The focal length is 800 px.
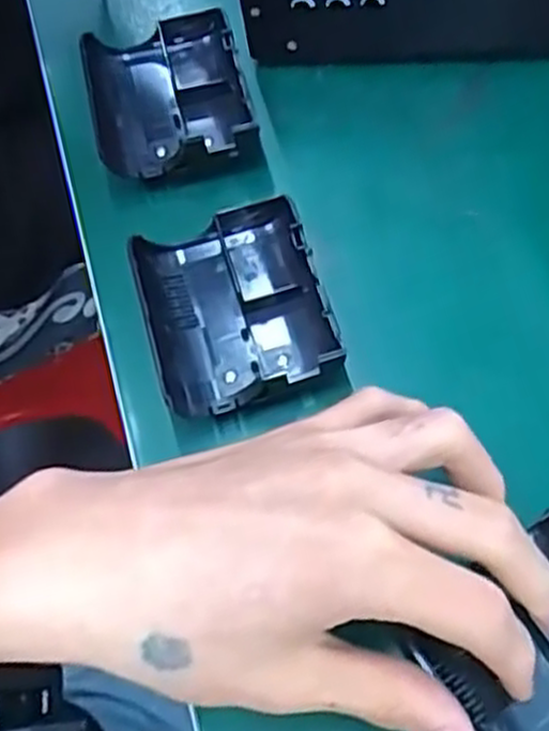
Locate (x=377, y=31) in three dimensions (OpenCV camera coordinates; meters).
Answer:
(0.048, -0.158, 0.364)

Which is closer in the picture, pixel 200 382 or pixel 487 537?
pixel 487 537

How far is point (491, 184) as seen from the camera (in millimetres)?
353

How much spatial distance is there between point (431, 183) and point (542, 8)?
95 mm

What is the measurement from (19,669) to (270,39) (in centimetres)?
27.9

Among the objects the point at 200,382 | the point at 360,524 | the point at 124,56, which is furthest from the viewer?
the point at 124,56

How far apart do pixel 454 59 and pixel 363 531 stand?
0.260 m

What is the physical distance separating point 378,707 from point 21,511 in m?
0.119

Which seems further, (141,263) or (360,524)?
(141,263)

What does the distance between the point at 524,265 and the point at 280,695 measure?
0.658 ft

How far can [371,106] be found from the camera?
1.240 feet

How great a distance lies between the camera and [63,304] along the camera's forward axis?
0.598m

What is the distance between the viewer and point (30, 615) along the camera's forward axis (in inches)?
9.03

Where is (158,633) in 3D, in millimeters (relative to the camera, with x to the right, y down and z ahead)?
(-29, 69, 221)

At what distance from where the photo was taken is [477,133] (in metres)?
0.361

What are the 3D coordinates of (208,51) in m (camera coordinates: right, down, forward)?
(-0.032, -0.153, 0.388)

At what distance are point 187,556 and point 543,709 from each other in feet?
0.427

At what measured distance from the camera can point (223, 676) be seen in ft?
0.748

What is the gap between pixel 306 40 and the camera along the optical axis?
37.2 centimetres

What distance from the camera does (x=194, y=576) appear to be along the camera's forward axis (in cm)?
21.9

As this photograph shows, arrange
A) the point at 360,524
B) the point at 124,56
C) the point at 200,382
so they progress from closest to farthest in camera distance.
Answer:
the point at 360,524 → the point at 200,382 → the point at 124,56

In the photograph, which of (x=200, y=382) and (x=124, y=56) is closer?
(x=200, y=382)

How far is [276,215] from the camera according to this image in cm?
33.4
